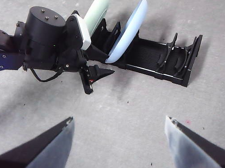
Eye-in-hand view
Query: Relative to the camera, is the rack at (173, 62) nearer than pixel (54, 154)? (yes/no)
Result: No
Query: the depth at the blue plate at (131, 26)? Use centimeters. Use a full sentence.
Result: The blue plate at (131, 26) appears at a camera distance of 44.3 centimeters.
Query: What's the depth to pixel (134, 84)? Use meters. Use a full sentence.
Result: The distance between the lens and pixel (134, 84) is 0.565 meters.
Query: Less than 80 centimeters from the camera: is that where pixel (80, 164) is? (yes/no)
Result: Yes
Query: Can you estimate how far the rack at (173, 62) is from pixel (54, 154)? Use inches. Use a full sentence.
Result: Going straight from pixel (54, 154) to the rack at (173, 62) covers 20.4 inches.
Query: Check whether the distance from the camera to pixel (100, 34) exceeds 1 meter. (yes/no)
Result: No
